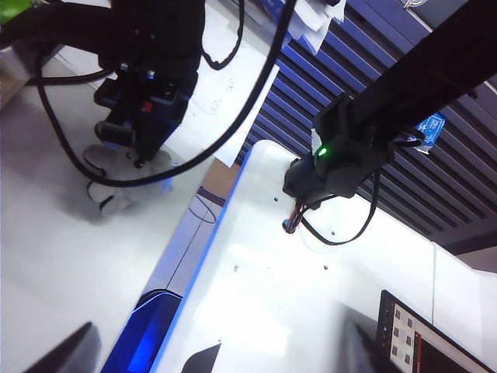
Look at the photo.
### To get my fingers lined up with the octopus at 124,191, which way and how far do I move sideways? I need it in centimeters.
left: 11.0 centimeters

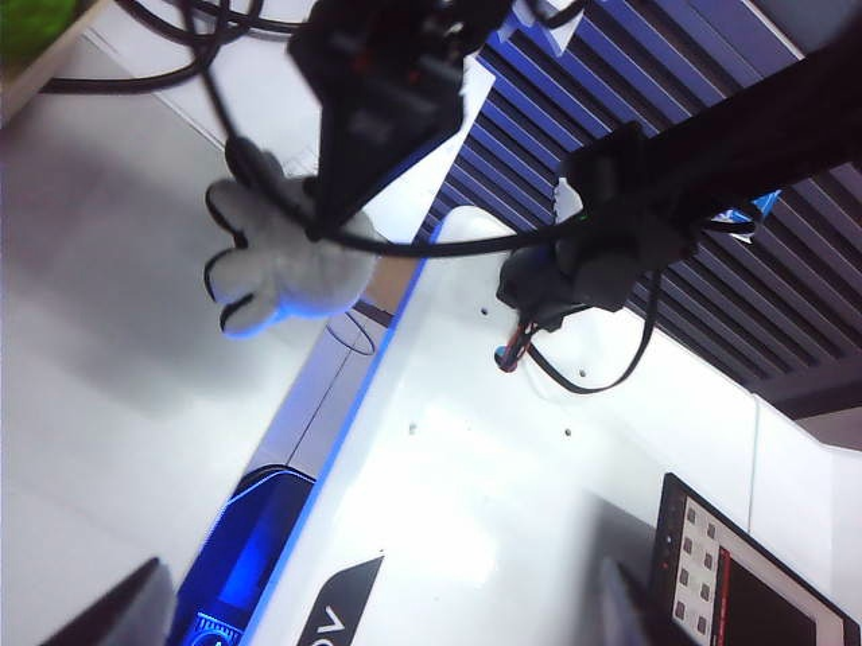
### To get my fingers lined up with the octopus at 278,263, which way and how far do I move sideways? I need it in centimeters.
left: 6.2 centimeters

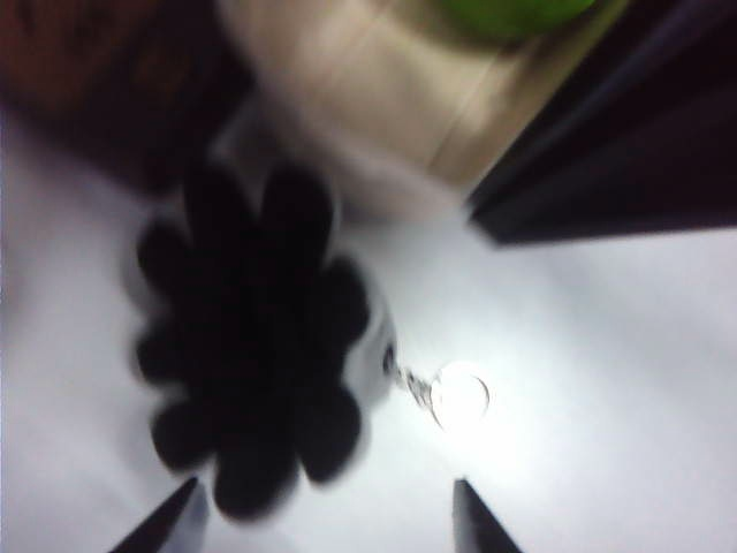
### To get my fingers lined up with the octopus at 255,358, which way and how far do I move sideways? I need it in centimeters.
left: 2.3 centimeters

